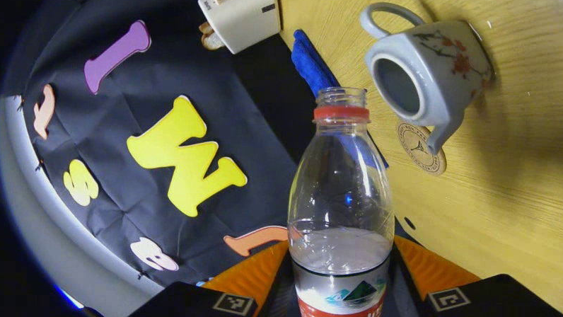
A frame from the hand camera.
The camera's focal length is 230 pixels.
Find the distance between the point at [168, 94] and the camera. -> Roughly 58.9 cm.
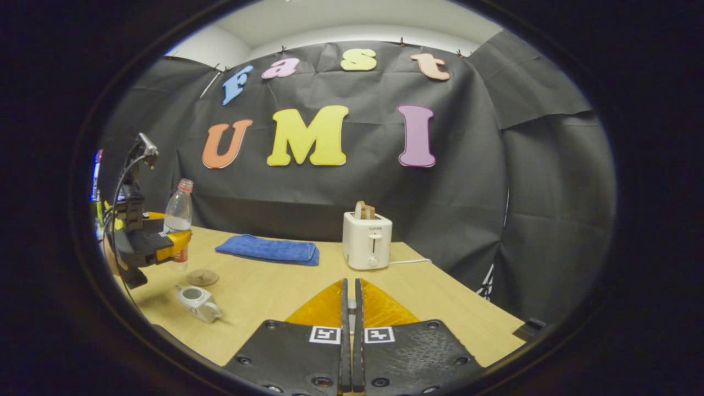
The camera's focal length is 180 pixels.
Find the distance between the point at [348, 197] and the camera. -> Roughly 67.9 cm.
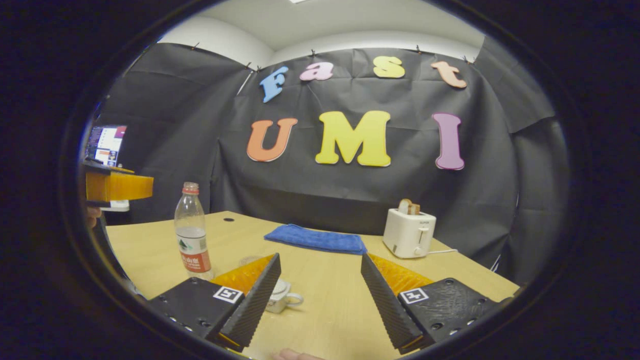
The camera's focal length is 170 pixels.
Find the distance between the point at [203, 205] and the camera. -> Roughly 83.8 cm.
